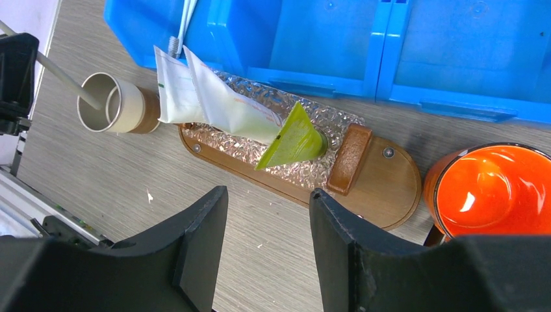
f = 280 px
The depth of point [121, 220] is 45.1 centimeters.
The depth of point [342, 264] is 8.0 centimeters.
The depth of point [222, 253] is 38.6 centimeters.
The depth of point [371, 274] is 5.7 centimeters.
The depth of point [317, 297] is 34.0 centimeters.
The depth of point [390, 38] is 21.5 centimeters.
